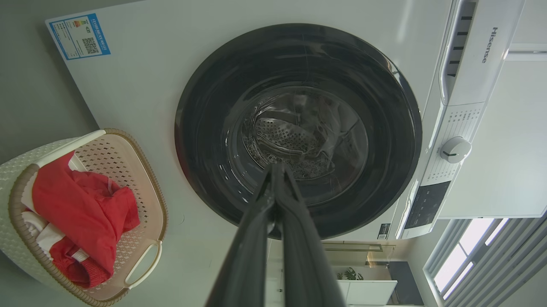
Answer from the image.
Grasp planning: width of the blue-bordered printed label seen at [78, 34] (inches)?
2.6 in
